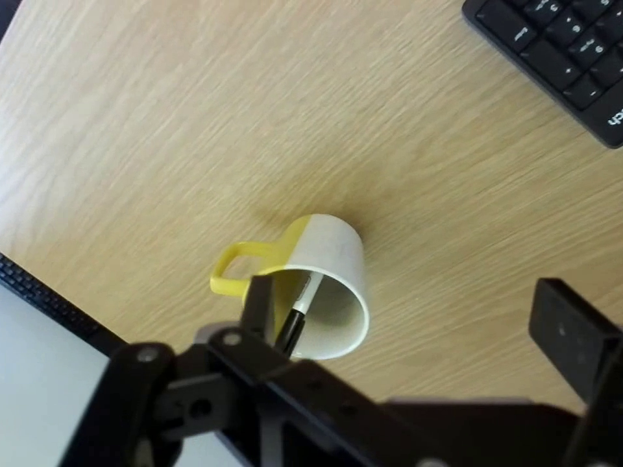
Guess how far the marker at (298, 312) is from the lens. About 384 mm
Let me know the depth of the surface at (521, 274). About 424 mm
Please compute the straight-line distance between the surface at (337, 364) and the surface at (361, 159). About 258 mm
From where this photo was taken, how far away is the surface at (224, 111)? About 391 mm
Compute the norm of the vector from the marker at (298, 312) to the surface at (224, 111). About 175 mm
